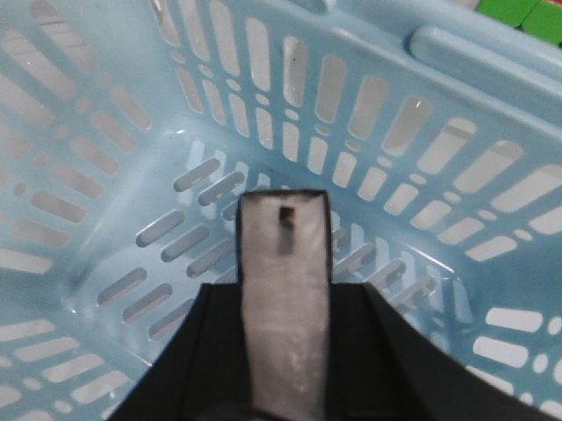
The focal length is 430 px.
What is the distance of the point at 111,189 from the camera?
0.31 m

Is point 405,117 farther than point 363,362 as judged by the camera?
Yes

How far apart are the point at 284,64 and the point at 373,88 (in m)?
0.04

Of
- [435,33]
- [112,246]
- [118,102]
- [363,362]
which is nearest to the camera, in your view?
[363,362]

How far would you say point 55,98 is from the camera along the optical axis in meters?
0.23

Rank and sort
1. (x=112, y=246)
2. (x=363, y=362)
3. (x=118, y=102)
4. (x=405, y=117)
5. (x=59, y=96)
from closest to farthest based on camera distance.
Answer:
(x=363, y=362) < (x=405, y=117) < (x=59, y=96) < (x=118, y=102) < (x=112, y=246)

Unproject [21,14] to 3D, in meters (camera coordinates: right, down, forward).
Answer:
(-0.110, -0.080, 0.187)

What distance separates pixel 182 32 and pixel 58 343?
19.2 centimetres

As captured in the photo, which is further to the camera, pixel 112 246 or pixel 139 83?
pixel 112 246

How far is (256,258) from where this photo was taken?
0.09m

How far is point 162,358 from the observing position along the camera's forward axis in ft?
0.28

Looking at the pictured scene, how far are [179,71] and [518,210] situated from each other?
203mm

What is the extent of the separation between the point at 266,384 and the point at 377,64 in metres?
0.13

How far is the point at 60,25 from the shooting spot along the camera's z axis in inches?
8.12

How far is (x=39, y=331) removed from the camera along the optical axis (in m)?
0.26

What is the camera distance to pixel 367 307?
10.3 cm

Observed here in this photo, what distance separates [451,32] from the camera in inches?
5.83

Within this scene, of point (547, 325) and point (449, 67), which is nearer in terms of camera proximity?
point (449, 67)

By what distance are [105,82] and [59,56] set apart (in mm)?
36

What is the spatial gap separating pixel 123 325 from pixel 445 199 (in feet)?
0.73

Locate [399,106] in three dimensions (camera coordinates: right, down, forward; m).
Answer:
(0.051, -0.040, 0.184)

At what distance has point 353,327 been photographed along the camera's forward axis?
0.315 feet

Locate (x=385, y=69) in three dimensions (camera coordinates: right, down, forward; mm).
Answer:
(42, -51, 170)
